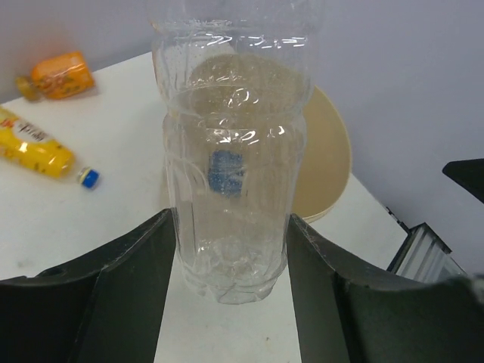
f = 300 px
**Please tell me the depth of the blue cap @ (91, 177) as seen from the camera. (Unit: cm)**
47.1cm

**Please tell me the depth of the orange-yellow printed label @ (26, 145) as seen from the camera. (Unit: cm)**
43.0cm

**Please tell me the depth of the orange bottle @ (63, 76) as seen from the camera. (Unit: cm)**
49.3cm

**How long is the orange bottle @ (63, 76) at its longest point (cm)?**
11.6cm

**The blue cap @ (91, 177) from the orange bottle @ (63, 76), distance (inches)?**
7.2in

